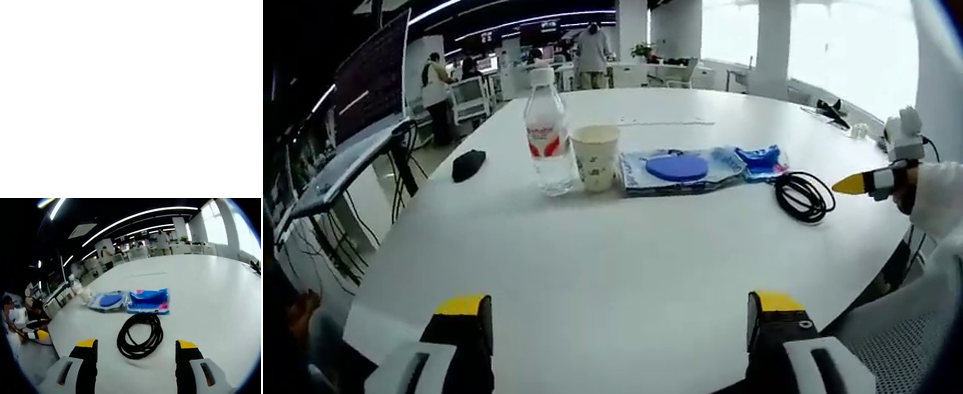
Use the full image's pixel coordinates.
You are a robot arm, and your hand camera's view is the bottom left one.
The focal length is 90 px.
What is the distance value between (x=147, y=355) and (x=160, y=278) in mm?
343

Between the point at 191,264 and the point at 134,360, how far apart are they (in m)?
0.612

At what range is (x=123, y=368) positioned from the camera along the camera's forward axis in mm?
127

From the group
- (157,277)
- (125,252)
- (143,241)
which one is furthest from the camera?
(125,252)

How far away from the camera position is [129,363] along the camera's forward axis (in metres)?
0.136

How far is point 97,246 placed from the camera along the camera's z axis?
3989 millimetres

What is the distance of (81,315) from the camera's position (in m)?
0.334

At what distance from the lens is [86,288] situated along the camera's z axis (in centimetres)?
37.0

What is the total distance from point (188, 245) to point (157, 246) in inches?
48.27

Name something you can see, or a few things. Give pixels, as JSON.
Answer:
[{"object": "coiled black cable", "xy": [139, 335]}]

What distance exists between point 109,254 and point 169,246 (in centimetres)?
215.3

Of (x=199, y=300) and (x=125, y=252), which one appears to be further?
(x=125, y=252)

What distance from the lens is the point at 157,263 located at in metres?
0.634

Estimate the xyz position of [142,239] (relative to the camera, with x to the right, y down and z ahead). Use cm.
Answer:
(26.8, -226.3, 261.7)

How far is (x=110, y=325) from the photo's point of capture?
0.238 meters

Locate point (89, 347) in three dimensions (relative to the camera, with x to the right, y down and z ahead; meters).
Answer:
(-0.051, 0.054, 0.076)

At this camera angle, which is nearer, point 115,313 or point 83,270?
point 115,313

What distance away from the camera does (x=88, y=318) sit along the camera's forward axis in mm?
299
